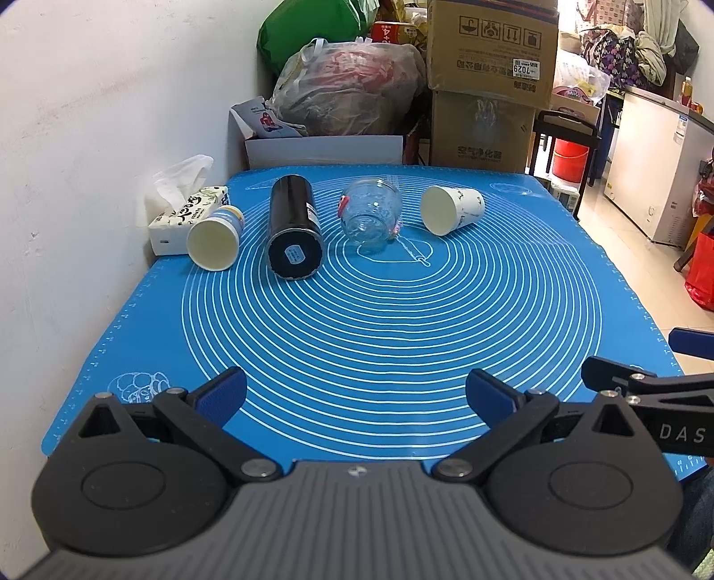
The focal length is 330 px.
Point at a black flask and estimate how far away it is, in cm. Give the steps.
Position in the image: (295, 228)
Endpoints: (268, 227), (319, 227)
Span in pixels = 319 - 268 = 51 px
Real span ≈ 5.7 cm
Depth = focal length · real span / span in pixels = 330 · 5.7 / 51 = 36.9 cm
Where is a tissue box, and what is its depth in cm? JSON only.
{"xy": [185, 214], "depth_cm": 40.4}
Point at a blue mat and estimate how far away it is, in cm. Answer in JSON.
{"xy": [379, 335], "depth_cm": 30.8}
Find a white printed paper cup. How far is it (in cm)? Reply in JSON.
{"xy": [451, 210], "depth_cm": 40.9}
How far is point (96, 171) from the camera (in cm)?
29.3
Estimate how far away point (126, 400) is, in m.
0.242
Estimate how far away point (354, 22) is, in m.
0.613
